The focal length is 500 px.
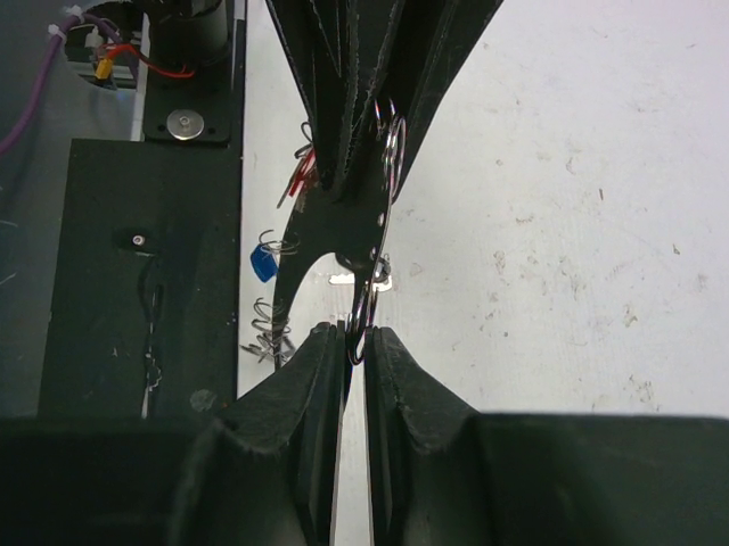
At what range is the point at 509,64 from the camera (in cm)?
51.1

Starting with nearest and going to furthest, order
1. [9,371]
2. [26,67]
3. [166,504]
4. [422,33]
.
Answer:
[166,504], [422,33], [9,371], [26,67]

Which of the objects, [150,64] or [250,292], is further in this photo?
[150,64]

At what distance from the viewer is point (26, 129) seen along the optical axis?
38.9 cm

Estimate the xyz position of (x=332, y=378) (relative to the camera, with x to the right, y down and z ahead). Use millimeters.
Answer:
(-8, 26, 120)

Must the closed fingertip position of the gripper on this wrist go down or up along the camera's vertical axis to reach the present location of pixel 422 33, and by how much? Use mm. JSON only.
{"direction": "up", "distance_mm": 81}

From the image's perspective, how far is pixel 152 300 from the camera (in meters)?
0.369

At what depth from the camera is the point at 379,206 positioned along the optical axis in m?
0.148

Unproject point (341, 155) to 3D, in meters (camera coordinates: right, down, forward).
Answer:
(-0.007, -0.035, 0.146)

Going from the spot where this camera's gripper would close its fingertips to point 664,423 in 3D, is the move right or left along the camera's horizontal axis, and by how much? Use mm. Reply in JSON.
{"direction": "right", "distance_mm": 24}

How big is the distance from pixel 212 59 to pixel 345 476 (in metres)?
0.360

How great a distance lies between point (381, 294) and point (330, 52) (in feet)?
0.928

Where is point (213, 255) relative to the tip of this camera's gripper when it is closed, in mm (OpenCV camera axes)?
(-115, -32, 239)

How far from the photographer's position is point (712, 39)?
588 mm

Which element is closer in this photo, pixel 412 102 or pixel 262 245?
pixel 412 102

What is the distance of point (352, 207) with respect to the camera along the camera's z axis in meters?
0.160

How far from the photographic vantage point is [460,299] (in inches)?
16.73

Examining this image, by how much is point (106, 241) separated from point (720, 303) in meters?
0.559

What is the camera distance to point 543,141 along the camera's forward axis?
492 millimetres

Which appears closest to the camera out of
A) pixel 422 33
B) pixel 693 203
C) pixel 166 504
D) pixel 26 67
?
pixel 166 504

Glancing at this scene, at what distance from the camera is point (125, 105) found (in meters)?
0.412

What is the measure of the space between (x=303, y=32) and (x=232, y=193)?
27.3cm

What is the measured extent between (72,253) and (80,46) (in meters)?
0.186

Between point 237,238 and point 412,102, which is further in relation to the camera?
point 237,238

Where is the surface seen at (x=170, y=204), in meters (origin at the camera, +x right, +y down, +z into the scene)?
(-0.155, -0.055, 0.392)

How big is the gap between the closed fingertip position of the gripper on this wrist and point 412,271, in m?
0.278

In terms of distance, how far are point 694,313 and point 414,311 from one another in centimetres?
28.1
